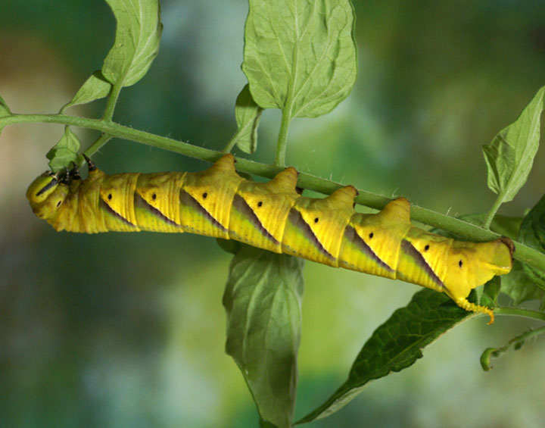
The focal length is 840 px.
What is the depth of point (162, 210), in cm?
22.0
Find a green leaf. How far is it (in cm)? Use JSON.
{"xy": [396, 345], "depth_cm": 20.0}
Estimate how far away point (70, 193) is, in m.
0.234
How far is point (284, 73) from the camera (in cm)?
19.2
